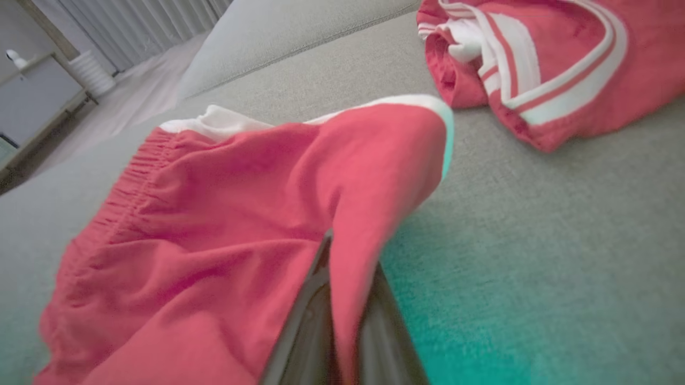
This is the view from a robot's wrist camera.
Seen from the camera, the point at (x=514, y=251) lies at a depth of 0.105 m.
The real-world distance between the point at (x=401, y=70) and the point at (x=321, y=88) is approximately 0.067 m.
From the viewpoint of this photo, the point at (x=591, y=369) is 0.079 m away.
